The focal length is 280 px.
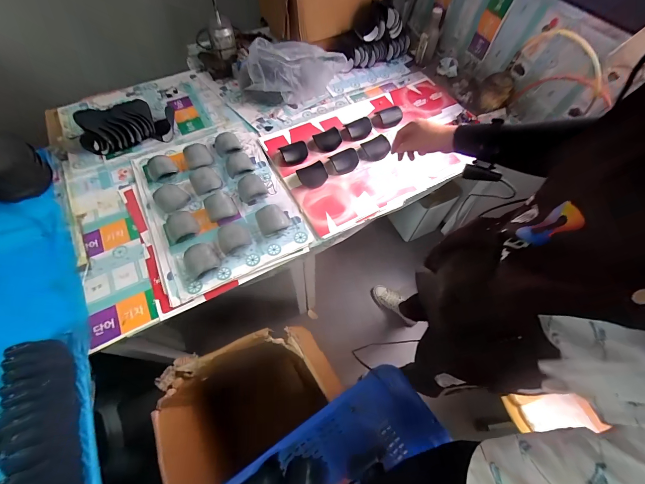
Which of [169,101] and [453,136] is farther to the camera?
[169,101]

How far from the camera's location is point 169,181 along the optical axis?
913 mm

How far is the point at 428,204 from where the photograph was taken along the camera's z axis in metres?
1.413

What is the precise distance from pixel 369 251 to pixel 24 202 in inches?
57.21

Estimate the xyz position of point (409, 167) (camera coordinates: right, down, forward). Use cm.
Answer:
(29.1, -25.1, 93.5)

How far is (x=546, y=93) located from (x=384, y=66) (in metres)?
0.660

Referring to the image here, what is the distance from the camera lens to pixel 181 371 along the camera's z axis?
2.701 feet

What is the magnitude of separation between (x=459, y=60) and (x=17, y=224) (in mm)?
1828

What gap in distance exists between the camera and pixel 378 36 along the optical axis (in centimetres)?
125.0

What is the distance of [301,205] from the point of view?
0.892 metres

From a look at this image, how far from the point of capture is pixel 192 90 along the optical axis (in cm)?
121.9

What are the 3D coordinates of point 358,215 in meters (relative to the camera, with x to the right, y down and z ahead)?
(0.110, -0.082, 0.855)

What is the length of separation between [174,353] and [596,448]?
110.5 cm

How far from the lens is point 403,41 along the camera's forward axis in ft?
4.269

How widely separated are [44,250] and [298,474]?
940mm

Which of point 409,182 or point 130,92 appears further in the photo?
point 130,92

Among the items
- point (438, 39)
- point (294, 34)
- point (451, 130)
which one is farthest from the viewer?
point (294, 34)

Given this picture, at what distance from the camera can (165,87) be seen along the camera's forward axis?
3.915 ft

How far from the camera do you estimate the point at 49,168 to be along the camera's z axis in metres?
0.947

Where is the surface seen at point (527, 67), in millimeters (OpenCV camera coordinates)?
(754, -640, 1028)

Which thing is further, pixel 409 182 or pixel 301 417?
pixel 301 417

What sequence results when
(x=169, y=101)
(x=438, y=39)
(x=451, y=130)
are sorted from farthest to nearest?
(x=438, y=39), (x=169, y=101), (x=451, y=130)

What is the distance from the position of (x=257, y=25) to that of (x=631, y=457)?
1838 millimetres
